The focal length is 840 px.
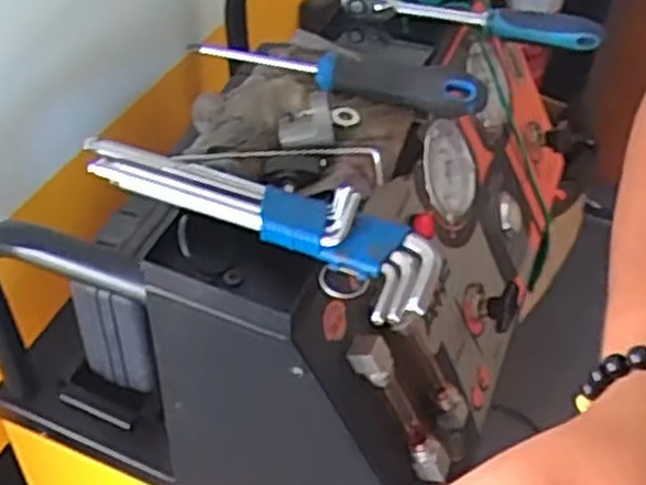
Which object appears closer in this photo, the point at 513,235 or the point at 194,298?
the point at 194,298

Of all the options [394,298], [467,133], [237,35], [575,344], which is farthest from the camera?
[575,344]

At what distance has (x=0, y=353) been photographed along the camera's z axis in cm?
63.8

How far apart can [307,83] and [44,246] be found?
19.8cm

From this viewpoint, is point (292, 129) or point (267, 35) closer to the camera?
point (292, 129)

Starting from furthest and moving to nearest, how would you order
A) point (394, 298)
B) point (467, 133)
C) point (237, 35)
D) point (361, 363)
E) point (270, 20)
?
point (270, 20) → point (237, 35) → point (467, 133) → point (361, 363) → point (394, 298)

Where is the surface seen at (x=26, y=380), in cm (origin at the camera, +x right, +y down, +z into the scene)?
(-23.2, 10.8, 65.5)

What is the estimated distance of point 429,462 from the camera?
1.753ft

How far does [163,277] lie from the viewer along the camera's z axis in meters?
0.456

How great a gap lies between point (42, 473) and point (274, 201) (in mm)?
560

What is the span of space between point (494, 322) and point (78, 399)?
322mm

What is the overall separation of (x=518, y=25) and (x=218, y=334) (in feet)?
1.013

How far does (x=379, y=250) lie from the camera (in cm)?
45.1

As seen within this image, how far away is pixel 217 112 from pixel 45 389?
27.1 cm

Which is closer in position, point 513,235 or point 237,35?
point 513,235

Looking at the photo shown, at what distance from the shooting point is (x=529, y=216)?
2.394 feet

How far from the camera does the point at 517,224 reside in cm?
70.3

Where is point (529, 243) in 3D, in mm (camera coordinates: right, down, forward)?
(175, -1, 726)

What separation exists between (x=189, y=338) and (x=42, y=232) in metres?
0.116

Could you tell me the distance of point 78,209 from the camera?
739 mm

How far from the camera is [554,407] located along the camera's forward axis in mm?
1615

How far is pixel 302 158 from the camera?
1.639ft

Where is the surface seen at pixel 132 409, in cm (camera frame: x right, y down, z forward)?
(-14.8, 12.9, 65.5)
